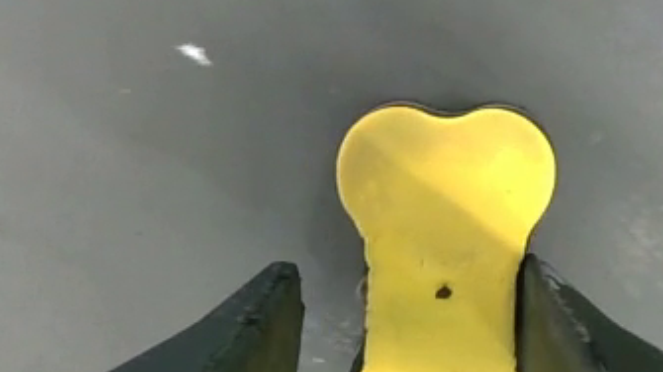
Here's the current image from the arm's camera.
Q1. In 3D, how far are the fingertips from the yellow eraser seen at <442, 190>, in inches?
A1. 1.0 in

